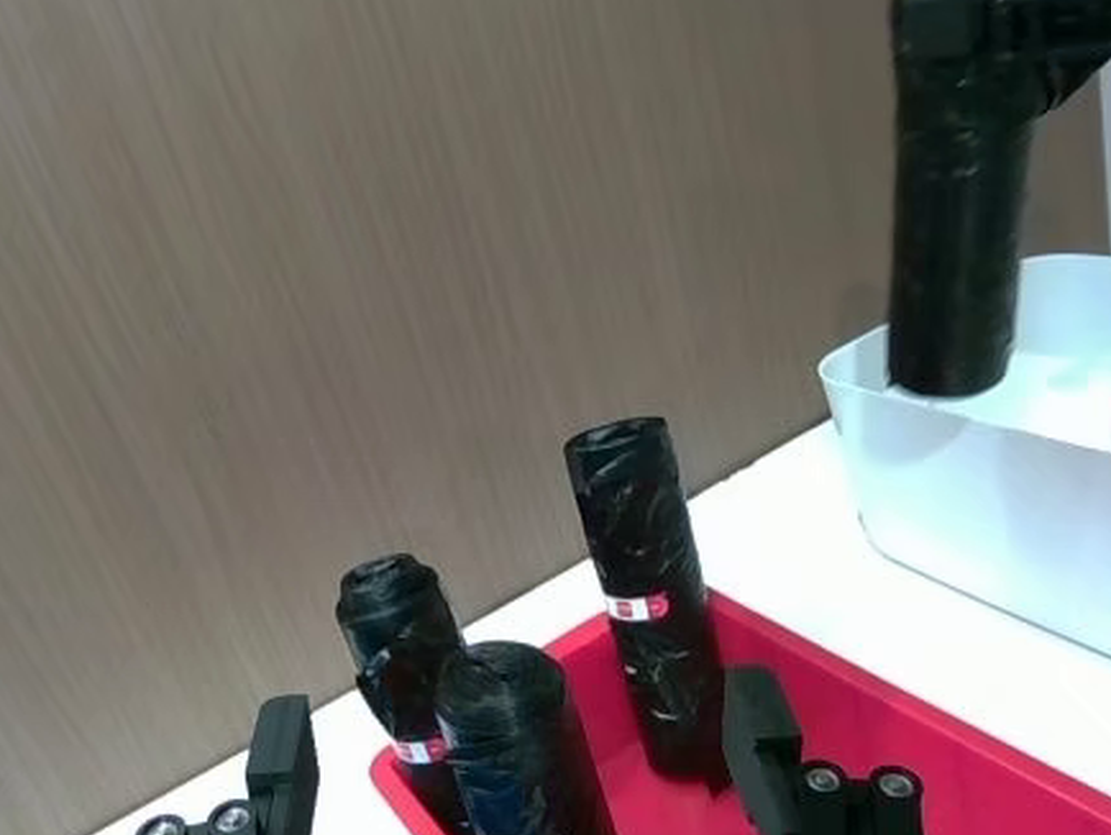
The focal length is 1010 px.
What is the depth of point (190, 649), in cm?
55.8
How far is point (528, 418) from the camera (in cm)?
63.1
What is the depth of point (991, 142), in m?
0.291
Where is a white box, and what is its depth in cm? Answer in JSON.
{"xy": [999, 493], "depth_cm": 46.9}
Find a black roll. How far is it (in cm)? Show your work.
Pixel: (528, 779)
Opposite edges: (466, 811), (595, 769)
Apparent size = √((595 - 466)² + (811 - 769)²) = 136 px
Real size ≈ 4.2 cm
Distance from the camera = focal length × real size / apparent size = 1010 × 4.2 / 136 = 31.2 cm
